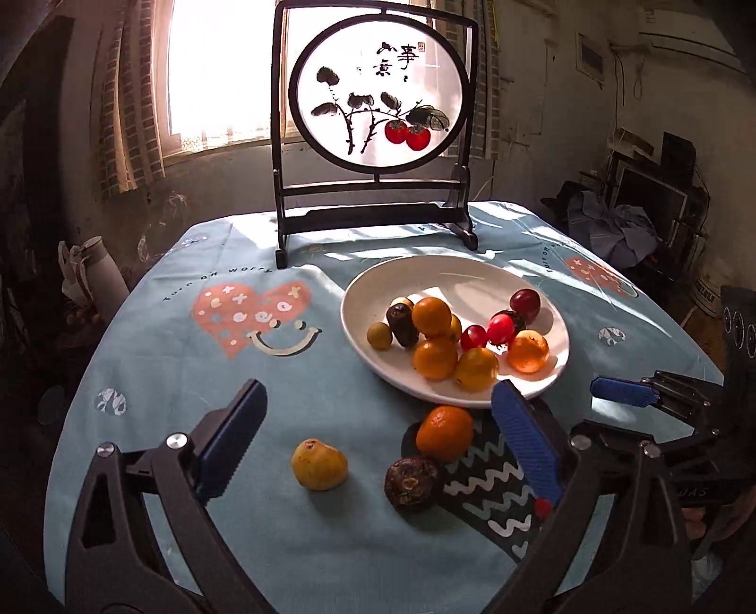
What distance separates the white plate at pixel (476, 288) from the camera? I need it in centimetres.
Approx. 39.5 centimetres.
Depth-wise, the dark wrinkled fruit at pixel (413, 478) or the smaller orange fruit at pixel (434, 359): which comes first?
The dark wrinkled fruit.
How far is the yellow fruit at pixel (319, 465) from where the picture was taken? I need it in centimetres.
Approx. 16.9 centimetres.
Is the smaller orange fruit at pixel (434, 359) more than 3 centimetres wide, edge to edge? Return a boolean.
True
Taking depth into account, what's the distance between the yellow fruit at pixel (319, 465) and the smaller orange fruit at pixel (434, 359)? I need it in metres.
Approx. 0.132 metres.
